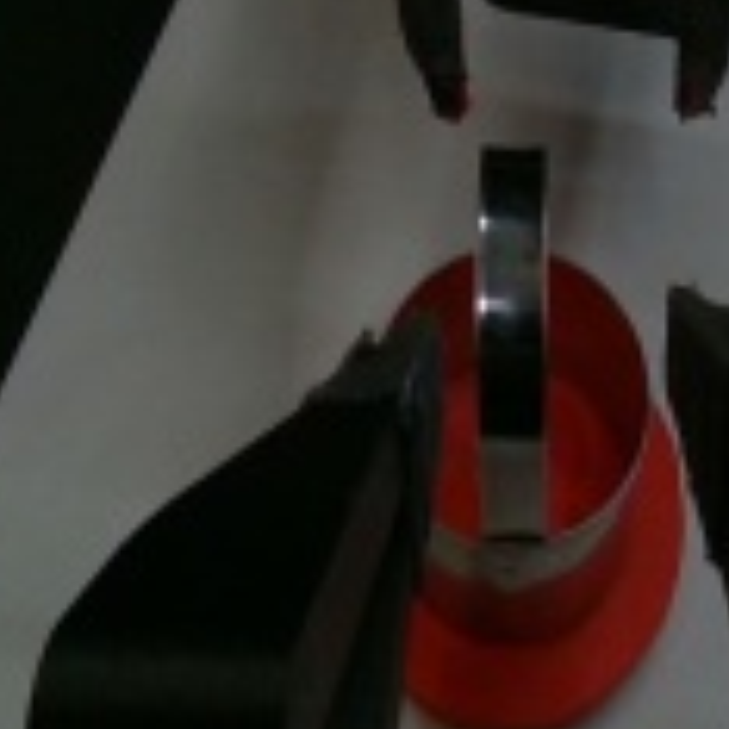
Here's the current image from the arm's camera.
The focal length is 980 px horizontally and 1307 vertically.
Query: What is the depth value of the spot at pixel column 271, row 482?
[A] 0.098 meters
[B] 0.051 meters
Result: A
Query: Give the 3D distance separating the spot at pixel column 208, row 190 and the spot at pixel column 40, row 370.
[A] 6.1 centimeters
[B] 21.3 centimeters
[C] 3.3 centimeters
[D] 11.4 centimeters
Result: A
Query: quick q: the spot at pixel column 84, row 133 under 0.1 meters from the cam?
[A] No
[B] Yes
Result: A
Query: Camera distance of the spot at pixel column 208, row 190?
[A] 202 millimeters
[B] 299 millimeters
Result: B
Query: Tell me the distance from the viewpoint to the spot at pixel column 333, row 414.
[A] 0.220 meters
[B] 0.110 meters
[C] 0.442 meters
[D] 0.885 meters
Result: B
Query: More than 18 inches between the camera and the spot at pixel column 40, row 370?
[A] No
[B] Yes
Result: A
